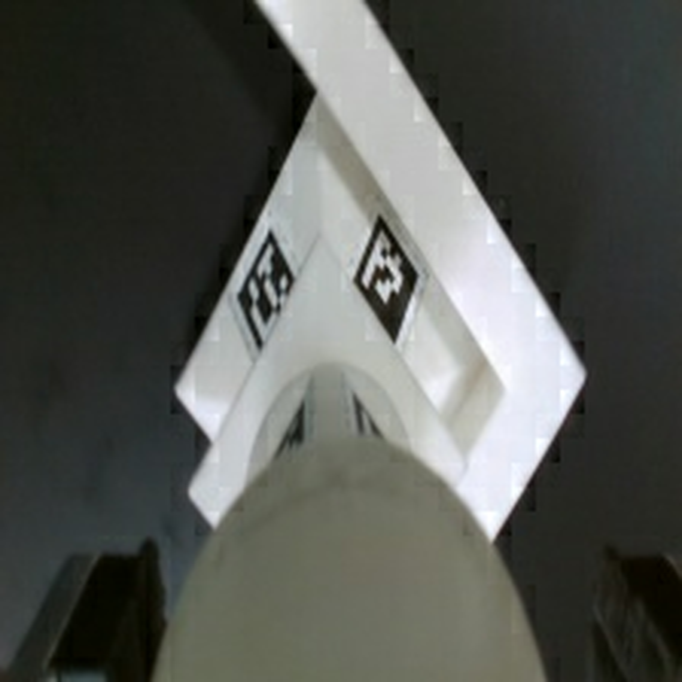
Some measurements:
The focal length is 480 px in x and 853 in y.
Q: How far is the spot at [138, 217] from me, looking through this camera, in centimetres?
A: I'd say 18.2 cm.
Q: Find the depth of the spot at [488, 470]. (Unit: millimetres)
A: That's 169 mm.
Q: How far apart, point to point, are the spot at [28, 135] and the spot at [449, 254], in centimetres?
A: approx 15.4 cm
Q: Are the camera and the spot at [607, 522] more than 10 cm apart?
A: Yes
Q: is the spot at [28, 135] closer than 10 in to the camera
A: Yes
